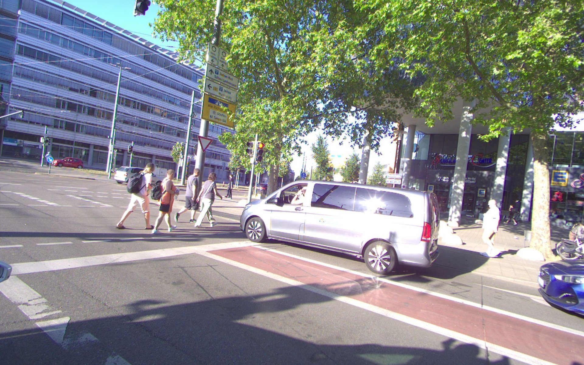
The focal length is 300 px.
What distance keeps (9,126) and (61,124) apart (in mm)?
6555

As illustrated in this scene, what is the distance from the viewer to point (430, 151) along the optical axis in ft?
125

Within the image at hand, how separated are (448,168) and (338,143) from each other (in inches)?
992

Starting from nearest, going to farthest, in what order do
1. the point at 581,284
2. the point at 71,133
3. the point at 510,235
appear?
the point at 581,284
the point at 510,235
the point at 71,133

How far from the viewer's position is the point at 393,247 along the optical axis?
21.5ft

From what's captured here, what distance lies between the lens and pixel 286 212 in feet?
25.3

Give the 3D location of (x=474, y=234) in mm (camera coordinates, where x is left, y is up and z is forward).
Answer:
(-10833, -2529, 17992)

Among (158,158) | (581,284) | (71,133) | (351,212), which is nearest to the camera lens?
(581,284)

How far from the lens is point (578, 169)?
30371 millimetres

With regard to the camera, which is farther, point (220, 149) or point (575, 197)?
point (220, 149)

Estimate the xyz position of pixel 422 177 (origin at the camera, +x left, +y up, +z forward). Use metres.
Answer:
(-16.58, 1.62, 38.49)

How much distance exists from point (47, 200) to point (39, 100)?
50978mm

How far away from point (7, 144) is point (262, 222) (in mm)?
59823

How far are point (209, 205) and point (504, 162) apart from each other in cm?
2815

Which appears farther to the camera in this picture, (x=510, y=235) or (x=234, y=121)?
(x=510, y=235)

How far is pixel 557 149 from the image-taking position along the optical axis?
3595 cm

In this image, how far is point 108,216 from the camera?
932 centimetres

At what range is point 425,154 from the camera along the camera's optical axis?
130 ft

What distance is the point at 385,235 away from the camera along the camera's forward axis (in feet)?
21.0

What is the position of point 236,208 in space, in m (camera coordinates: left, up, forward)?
(3.02, -0.92, 15.91)

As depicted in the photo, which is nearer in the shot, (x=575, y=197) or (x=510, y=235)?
(x=510, y=235)

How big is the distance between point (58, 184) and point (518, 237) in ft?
91.8

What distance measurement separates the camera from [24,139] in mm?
48867
